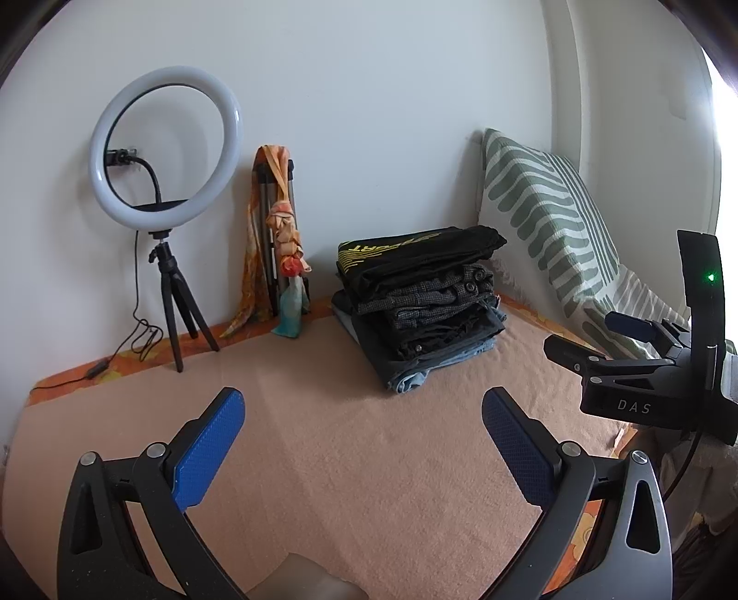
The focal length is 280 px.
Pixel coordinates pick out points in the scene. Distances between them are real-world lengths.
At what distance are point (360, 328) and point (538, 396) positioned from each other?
29.8 cm

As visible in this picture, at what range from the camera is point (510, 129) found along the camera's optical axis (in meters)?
0.696

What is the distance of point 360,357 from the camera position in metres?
0.450

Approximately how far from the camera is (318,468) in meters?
0.277

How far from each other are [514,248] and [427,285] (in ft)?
1.319

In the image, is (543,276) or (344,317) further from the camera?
(543,276)

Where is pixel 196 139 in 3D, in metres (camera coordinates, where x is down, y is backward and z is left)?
(-0.287, -0.361, 0.288)

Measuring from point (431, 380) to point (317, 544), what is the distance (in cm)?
27.8

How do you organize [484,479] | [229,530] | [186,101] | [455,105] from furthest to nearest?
[455,105] → [186,101] → [484,479] → [229,530]

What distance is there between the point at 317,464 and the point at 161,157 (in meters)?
0.526

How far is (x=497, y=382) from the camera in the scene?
39.1cm

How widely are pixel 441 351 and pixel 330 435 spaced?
7.20 inches

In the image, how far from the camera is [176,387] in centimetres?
36.7

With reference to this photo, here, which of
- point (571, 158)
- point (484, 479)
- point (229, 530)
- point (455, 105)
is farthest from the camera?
point (571, 158)

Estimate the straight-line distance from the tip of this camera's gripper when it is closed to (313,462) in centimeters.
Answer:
21.6

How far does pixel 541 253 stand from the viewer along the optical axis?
593mm

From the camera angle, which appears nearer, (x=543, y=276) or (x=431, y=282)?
(x=431, y=282)

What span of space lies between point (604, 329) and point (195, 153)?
2.968ft

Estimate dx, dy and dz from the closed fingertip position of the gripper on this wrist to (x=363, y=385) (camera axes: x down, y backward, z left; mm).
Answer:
(78, -266, 1)

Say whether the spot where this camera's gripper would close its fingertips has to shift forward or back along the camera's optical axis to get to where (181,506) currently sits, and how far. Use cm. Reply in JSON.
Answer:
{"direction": "back", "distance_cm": 7.8}

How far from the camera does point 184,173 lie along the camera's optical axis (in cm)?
37.8

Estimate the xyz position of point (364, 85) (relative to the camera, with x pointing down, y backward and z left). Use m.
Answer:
(-0.456, -0.453, 0.000)

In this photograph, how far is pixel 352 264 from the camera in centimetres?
48.3

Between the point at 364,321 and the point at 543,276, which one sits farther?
the point at 543,276

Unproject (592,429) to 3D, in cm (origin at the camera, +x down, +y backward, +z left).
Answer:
(17.9, -28.3, -33.1)

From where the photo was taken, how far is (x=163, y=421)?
30.5cm

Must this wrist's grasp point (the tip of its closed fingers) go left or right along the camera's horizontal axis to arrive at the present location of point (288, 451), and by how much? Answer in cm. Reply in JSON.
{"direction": "left", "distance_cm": 8.9}
